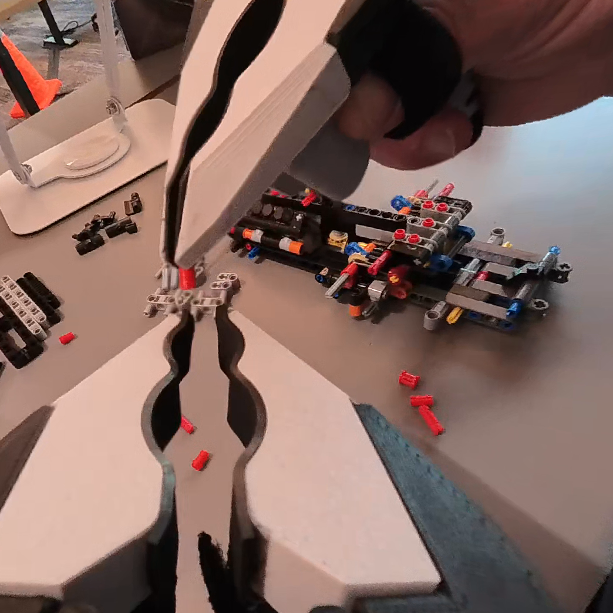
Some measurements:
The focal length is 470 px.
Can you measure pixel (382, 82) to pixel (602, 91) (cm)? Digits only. 10.4
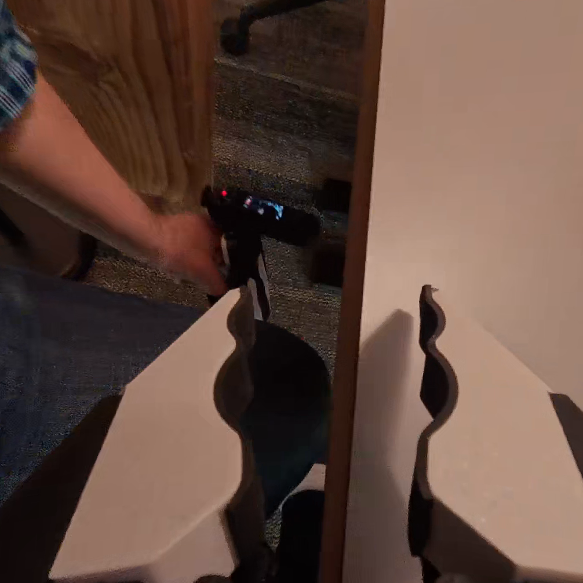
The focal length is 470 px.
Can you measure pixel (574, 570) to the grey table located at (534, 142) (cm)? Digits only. 18.2
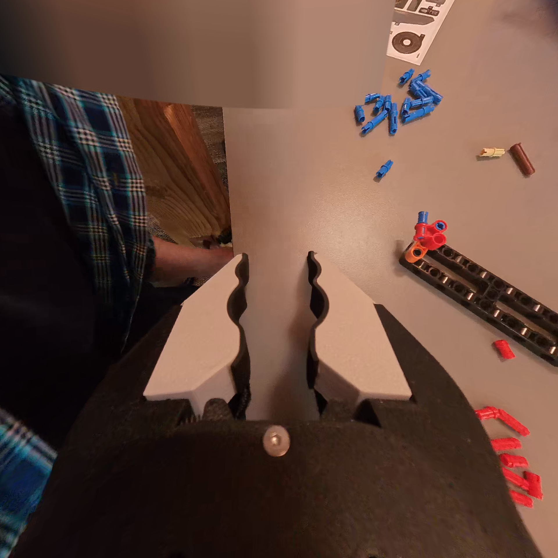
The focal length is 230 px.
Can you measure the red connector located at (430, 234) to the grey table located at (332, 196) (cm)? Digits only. 6.7
